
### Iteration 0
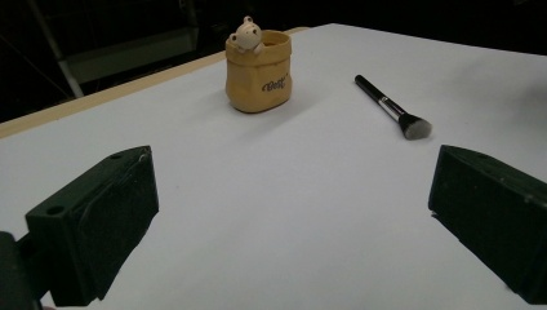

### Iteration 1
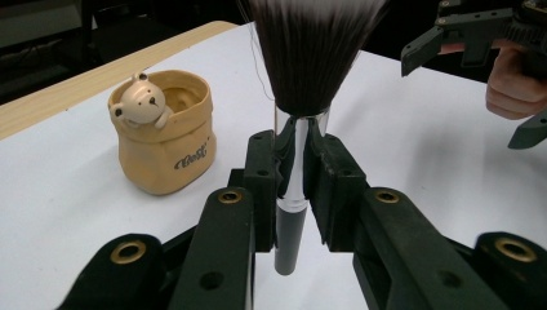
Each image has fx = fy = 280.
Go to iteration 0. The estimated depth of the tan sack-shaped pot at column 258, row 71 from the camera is 31 cm.
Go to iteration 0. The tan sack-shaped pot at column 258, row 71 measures 7 cm across.
